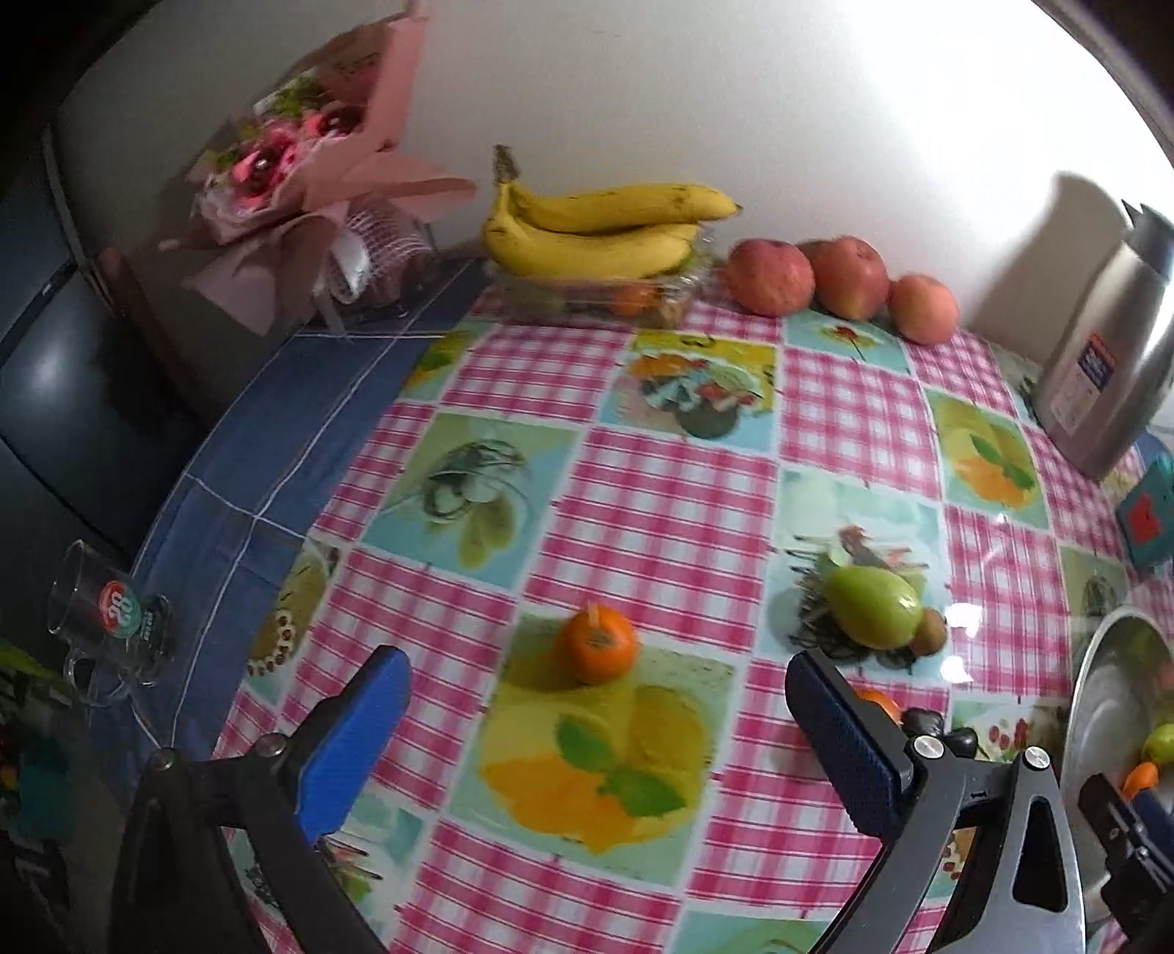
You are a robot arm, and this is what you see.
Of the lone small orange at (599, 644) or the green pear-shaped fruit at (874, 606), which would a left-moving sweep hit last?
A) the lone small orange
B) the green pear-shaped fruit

A) the lone small orange

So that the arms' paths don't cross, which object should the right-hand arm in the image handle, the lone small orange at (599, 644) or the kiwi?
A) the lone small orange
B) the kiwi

B) the kiwi

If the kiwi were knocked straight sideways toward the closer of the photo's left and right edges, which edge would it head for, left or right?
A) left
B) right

B) right

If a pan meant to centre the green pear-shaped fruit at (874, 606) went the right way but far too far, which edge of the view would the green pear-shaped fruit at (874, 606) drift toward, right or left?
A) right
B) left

B) left

